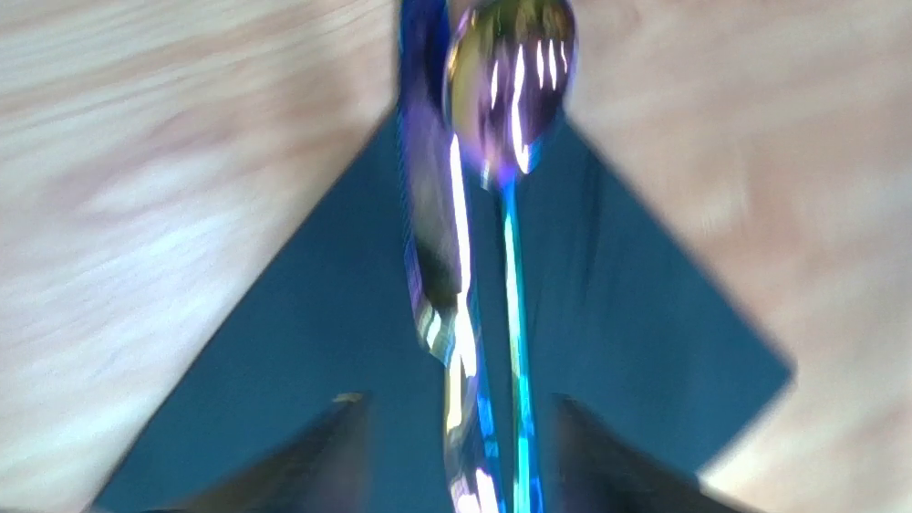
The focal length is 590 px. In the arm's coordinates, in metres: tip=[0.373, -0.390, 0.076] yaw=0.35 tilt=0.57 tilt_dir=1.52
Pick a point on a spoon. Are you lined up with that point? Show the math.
Spoon: pixel (513, 82)
Going straight down, the gripper lands at: (421, 333)
Offset right in the image: about 0.023 m
Offset up in the image: about 0.078 m
Image right, in the arm's axes = (cos(yaw), sin(yaw)) = (cos(0.35), sin(0.35)) = (0.939, 0.343)
Image up, in the arm's axes = (-sin(yaw), cos(yaw)) = (-0.343, 0.939)
Move = offset right * image right + offset up * image up = 0.023 * (0.939, 0.343) + 0.078 * (-0.343, 0.939) = (-0.005, 0.081) m
Target = tip + move = (0.373, -0.390) + (-0.005, 0.081) = (0.368, -0.309) m
Length of the move = sqrt((-0.005)^2 + 0.081^2) = 0.081 m
Lined up (within 0.02 m)? 0.081 >= 0.02, so no
